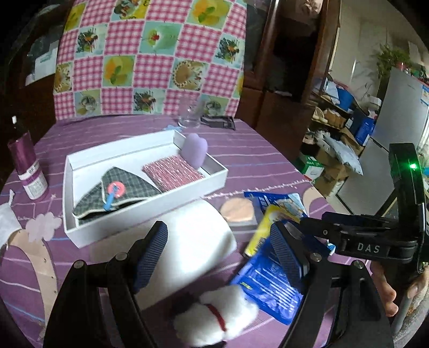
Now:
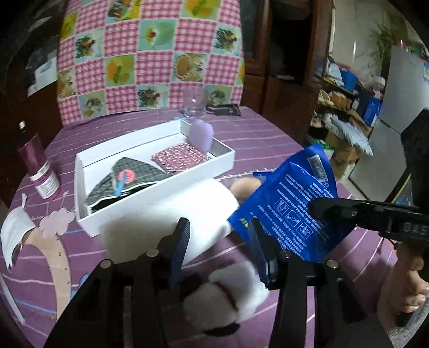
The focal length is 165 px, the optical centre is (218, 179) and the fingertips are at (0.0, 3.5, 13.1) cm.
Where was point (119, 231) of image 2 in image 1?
[107, 249]
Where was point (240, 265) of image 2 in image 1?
[230, 288]
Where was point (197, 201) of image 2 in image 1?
[189, 224]
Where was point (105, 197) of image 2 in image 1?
[94, 209]
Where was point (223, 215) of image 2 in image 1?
[213, 239]
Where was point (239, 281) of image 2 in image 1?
[228, 302]
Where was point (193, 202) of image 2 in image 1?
[185, 225]
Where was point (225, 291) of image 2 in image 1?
[215, 311]
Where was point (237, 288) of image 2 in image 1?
[226, 309]
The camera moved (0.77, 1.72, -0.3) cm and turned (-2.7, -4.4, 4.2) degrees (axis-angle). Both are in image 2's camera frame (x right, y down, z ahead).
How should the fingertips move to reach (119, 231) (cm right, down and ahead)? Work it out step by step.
In image 1: (107, 249)
Lens distortion: too large to triangulate
Depth by eye ≈ 12.3 cm
Right of the camera ≈ -8.8 cm
Down from the camera ≈ 4.7 cm
Offset = (right, down, depth) - fingertips = (-8.8, 4.7, 12.3) - (0.0, 3.5, 13.1) = (-8.8, 1.2, -0.8) cm
Is that point where the fingertips would close? no
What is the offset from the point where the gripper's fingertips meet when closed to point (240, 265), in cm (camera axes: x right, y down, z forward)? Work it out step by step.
In image 1: (230, 288)
Lens distortion: too large to triangulate
Depth by eye ≈ 13.9 cm
Right of the camera ≈ 2.1 cm
Down from the camera ≈ 8.1 cm
Offset = (right, down, depth) - fingertips = (2.1, 8.1, 13.9) - (0.0, 3.5, 13.1) = (2.1, 4.6, 0.8) cm
Is that point where the fingertips would close? no
